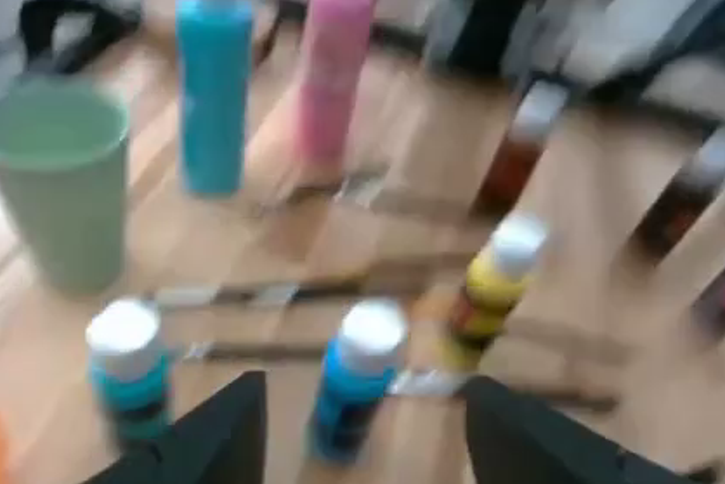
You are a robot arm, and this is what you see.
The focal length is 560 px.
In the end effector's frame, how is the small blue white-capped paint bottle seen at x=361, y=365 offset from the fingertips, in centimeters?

0.9 cm right / 5.2 cm down / 13.0 cm forward

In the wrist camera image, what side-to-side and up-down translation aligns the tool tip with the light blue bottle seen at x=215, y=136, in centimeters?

8.4 cm left / 3.6 cm up

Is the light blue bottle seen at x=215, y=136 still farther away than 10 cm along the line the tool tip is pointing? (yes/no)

yes

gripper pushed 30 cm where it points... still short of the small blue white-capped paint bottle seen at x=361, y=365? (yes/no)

no

